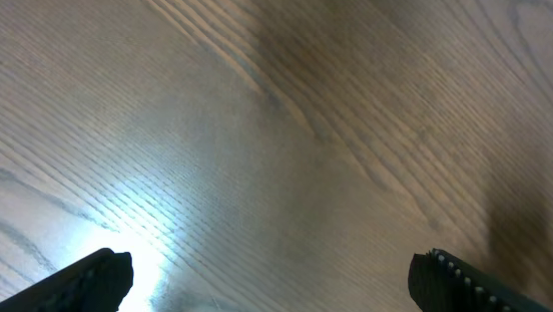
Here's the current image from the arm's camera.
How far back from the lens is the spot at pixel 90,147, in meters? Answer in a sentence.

The spot at pixel 90,147 sits 0.291 meters from the camera.

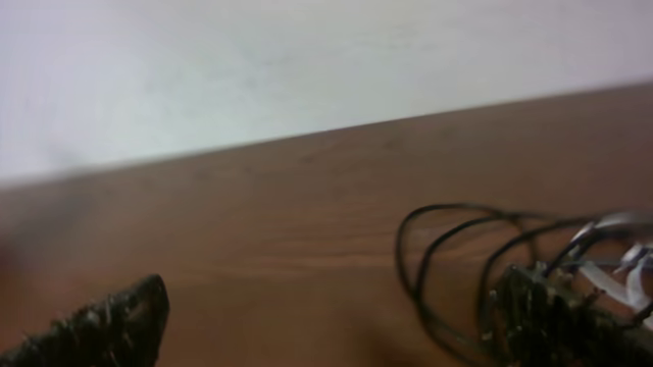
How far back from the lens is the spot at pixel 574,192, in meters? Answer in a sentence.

The spot at pixel 574,192 sits 0.348 meters from the camera.

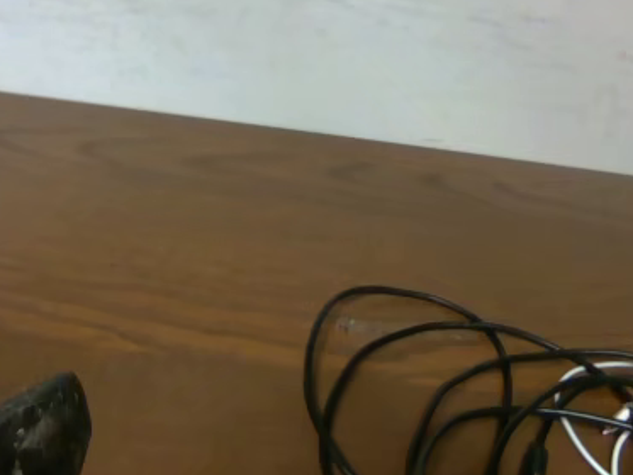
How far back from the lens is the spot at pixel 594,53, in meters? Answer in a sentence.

The spot at pixel 594,53 sits 0.542 meters from the camera.

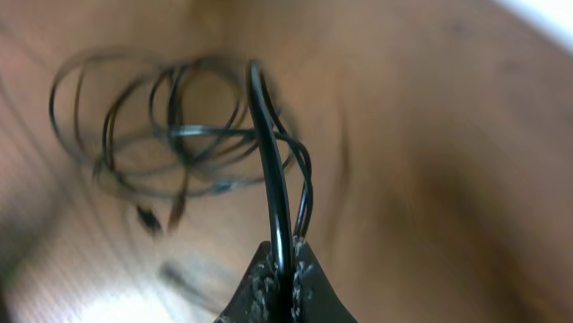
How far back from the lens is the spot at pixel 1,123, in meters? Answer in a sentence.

The spot at pixel 1,123 sits 0.356 meters from the camera.

